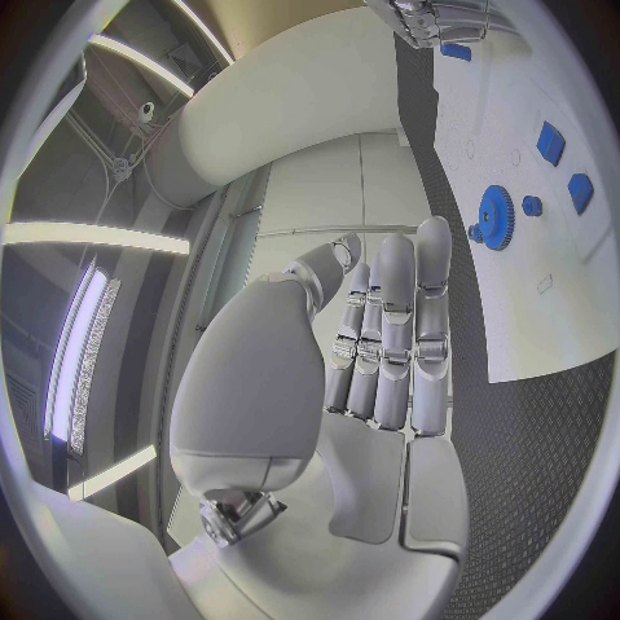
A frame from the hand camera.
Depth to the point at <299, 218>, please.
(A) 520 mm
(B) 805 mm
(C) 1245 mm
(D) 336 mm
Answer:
(C) 1245 mm
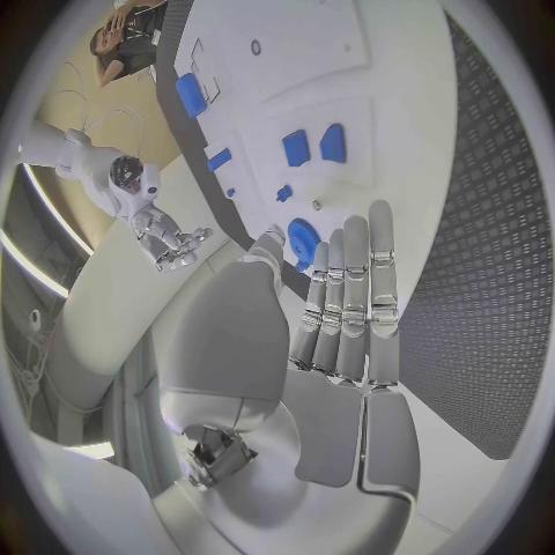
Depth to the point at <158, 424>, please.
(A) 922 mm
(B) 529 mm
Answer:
(A) 922 mm
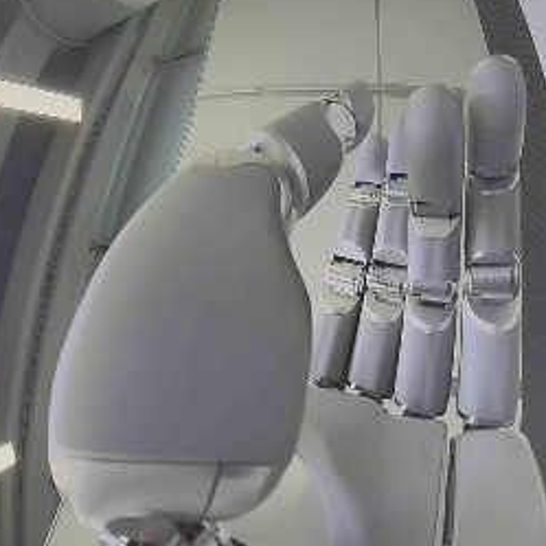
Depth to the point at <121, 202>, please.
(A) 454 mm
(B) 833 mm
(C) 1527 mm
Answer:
(C) 1527 mm
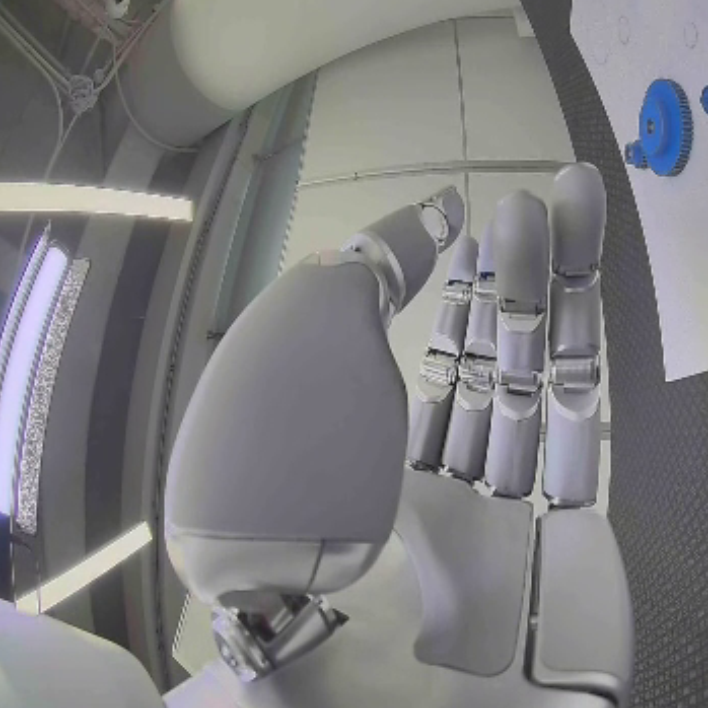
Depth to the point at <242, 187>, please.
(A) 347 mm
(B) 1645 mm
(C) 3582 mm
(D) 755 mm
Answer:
(B) 1645 mm
